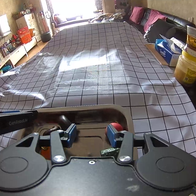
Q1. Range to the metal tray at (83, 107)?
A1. 0.242m

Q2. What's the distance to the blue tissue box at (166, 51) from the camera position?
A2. 0.361m

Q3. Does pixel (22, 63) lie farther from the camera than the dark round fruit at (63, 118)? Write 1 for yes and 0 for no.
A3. 1

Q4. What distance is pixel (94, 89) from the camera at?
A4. 0.304m

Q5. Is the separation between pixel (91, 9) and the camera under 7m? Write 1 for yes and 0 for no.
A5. 1

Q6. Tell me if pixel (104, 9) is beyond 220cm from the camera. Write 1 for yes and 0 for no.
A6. 1

